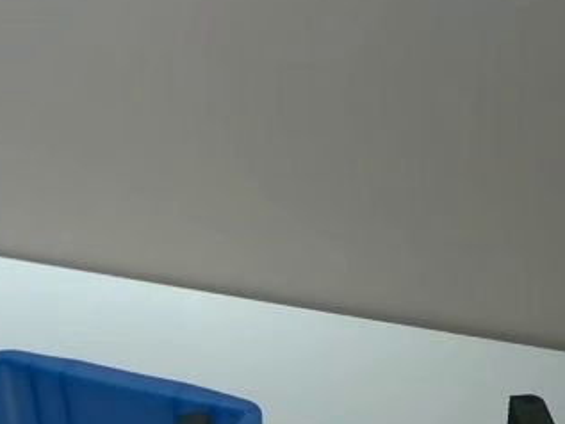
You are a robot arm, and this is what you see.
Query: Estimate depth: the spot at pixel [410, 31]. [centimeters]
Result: 52.2 centimetres
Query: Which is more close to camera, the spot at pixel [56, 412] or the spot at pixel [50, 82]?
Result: The spot at pixel [56, 412]
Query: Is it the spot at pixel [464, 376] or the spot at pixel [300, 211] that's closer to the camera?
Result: The spot at pixel [464, 376]
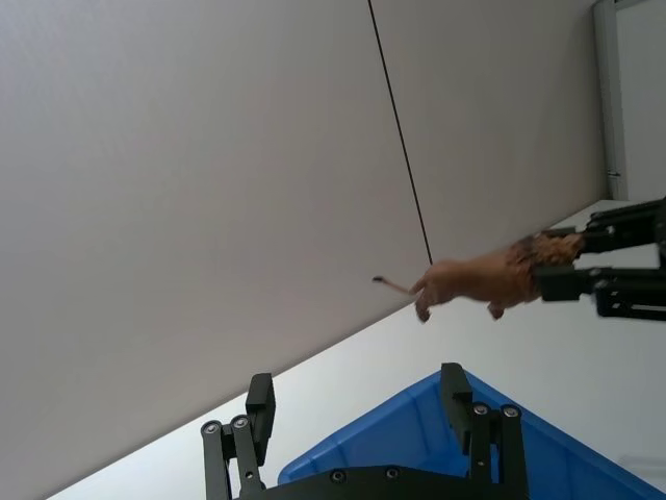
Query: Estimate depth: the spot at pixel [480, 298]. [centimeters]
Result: 23.7 centimetres
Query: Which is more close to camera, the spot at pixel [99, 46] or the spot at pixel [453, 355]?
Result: The spot at pixel [99, 46]
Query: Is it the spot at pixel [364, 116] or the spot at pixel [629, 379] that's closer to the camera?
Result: The spot at pixel [629, 379]
